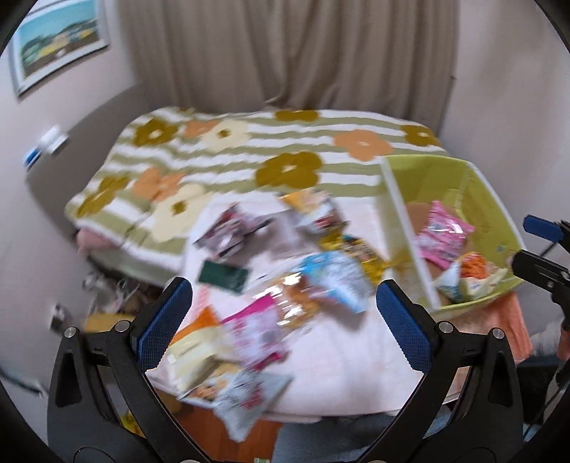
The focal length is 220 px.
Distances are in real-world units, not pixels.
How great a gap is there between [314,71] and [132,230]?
4.229 feet

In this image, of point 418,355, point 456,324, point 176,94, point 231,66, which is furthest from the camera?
point 176,94

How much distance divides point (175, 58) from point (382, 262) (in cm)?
174.0

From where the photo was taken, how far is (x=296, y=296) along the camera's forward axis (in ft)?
1.078

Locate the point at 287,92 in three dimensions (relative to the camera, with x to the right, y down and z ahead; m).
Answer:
(0.011, -0.820, 1.278)

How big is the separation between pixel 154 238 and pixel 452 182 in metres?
0.920

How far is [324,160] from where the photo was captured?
914mm

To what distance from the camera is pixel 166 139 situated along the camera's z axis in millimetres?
1060

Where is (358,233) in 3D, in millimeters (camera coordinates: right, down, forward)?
(147, 31, 430)

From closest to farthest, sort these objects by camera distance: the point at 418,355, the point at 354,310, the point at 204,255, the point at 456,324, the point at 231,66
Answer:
the point at 418,355, the point at 354,310, the point at 456,324, the point at 204,255, the point at 231,66

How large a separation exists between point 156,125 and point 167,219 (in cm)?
78.7

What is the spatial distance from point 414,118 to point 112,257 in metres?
1.973

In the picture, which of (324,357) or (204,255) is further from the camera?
(204,255)

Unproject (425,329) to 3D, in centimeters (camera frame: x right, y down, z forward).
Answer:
(5.3, 4.2, 6.3)

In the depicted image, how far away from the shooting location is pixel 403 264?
0.296 m

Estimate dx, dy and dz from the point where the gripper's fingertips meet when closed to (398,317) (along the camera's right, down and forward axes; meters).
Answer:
(0.051, 0.010, -0.049)

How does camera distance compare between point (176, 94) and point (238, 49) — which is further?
point (176, 94)

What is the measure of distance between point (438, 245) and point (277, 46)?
48.78 inches

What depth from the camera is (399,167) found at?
0.398 meters

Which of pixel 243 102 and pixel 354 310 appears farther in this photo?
pixel 243 102

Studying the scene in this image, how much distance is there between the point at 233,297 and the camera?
358 mm

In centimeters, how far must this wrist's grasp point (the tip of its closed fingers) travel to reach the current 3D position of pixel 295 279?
22.7

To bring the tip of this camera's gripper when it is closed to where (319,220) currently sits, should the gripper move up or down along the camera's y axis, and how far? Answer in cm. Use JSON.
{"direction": "up", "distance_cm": 3.1}

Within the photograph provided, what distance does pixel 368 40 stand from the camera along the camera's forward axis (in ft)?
3.011

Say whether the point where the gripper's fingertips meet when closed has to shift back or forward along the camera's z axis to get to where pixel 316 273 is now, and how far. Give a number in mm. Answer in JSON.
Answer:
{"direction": "forward", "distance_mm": 163}

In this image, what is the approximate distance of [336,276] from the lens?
28.6 cm

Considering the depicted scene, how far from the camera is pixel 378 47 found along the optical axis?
0.935 m
